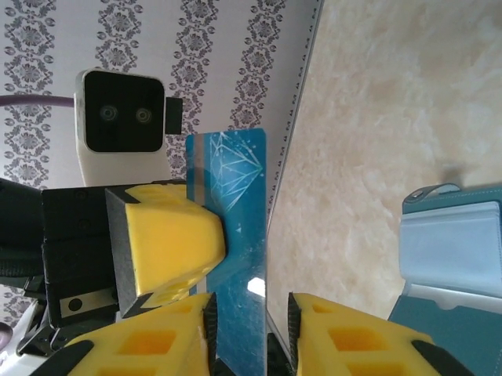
Question: Along the camera's axes (x right, y down, z forward), how many centimetres is the blue credit card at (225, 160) from the gripper's fingertips in x, in y, and in z? Make each value positive if it lies on that axis's positive side of the fingertips.
Answer: [-0.9, -4.5, 0.7]

